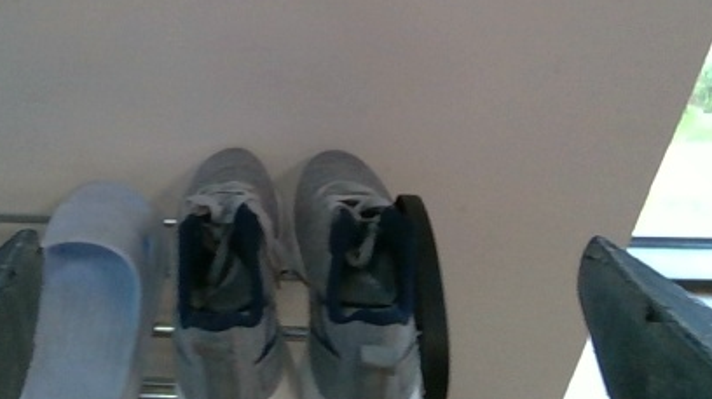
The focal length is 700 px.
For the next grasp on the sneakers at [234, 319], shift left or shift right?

Left.

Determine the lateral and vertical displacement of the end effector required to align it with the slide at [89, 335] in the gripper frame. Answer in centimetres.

Left: 12.7 cm and down: 32.4 cm.

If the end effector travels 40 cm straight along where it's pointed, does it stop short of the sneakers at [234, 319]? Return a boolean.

False

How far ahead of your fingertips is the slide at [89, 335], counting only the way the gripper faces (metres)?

0.267 m.

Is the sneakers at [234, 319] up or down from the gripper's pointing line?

Down.

